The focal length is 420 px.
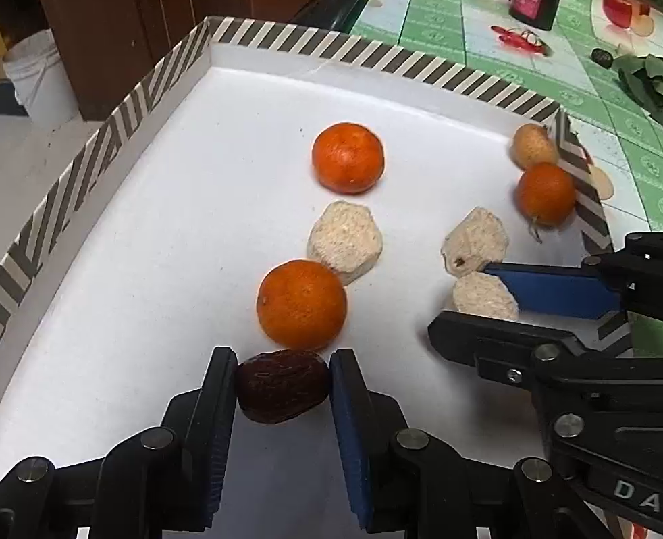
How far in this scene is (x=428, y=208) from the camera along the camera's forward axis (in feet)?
0.634

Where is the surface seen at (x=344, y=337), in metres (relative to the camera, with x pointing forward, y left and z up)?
(0.152, -0.005, -0.025)

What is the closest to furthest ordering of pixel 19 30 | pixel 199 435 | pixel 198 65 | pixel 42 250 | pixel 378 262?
pixel 199 435 → pixel 42 250 → pixel 378 262 → pixel 198 65 → pixel 19 30

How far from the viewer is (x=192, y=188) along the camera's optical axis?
0.590 feet

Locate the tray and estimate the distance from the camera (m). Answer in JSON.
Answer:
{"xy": [125, 126], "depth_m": 0.162}

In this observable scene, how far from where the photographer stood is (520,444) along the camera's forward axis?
0.135 metres

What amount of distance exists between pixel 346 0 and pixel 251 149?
262 millimetres

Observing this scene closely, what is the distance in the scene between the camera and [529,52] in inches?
13.23

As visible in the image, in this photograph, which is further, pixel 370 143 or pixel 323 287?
pixel 370 143

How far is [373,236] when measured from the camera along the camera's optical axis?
15.9 centimetres

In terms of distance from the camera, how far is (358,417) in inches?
3.53

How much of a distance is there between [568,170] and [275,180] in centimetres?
15.6

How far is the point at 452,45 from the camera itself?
320 mm

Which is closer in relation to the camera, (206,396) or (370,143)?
(206,396)

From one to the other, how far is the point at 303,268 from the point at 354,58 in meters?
0.150

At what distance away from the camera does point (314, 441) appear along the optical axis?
0.425 ft

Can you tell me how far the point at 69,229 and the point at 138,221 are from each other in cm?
3.2

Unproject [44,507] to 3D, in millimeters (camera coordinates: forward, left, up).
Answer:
(51, 48, -43)
